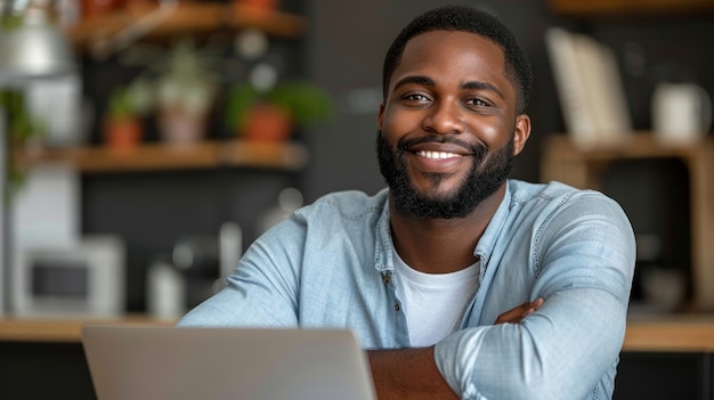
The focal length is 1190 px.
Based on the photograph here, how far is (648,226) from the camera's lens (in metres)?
4.24

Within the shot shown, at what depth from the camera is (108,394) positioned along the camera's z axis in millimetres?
1573

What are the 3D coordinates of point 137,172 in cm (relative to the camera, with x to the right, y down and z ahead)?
(-98, -12, 535)

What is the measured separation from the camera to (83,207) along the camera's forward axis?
5457 mm

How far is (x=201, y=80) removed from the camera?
191 inches

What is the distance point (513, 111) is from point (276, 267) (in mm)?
474

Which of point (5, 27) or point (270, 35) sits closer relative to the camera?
point (5, 27)

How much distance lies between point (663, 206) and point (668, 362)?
189 centimetres

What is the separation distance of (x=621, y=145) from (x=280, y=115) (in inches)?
53.7

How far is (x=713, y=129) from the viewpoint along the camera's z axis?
4160 mm

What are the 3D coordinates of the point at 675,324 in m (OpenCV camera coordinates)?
(0.68, 0.27, 2.55)

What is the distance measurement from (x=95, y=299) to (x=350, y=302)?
3299 millimetres

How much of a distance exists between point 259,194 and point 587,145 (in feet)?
4.84

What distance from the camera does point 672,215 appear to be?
4215mm

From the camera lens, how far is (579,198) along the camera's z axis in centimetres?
181

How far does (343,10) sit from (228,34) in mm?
479

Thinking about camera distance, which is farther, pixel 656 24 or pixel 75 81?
pixel 75 81

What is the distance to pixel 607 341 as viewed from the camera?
1.56 meters

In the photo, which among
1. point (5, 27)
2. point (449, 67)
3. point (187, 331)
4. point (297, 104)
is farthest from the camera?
point (297, 104)

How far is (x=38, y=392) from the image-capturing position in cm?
336

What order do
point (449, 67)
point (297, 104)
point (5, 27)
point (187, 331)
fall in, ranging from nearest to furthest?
point (187, 331), point (449, 67), point (5, 27), point (297, 104)

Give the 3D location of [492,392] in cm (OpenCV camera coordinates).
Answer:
(17, 24, 150)

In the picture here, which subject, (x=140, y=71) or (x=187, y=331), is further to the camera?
(x=140, y=71)
